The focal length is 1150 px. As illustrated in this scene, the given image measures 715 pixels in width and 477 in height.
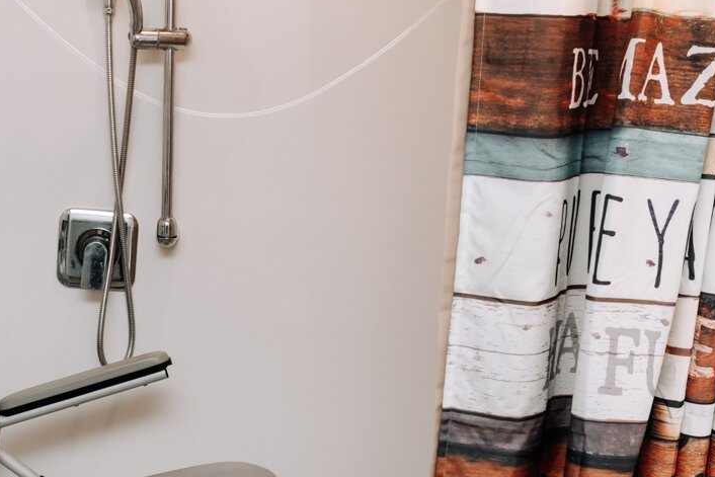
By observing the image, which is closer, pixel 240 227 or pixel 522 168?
pixel 522 168

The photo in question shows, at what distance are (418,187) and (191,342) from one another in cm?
60

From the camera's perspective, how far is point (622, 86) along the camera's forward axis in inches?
60.2

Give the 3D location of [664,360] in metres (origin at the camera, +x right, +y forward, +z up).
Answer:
(0.42, 1.63, -0.17)

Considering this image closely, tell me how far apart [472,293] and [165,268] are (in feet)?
3.58

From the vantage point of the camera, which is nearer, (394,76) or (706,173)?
(706,173)

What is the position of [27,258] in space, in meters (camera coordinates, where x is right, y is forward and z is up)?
(-0.71, 2.43, -0.04)

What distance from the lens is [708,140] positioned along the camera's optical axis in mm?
1571

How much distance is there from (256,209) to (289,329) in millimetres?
276

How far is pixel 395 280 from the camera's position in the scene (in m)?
2.54

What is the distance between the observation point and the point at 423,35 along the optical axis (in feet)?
8.14

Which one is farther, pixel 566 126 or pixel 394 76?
pixel 394 76

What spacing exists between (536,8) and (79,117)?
4.01 ft

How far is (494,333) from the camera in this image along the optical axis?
154 cm

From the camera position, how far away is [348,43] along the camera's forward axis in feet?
8.10

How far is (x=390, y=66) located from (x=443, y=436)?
3.63ft

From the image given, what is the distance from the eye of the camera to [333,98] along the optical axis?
2481 millimetres

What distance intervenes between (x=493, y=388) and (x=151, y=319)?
1127 mm

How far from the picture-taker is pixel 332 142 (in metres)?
2.49

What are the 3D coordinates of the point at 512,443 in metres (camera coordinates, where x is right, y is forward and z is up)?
(0.21, 1.56, -0.28)

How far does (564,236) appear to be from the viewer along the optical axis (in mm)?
1582
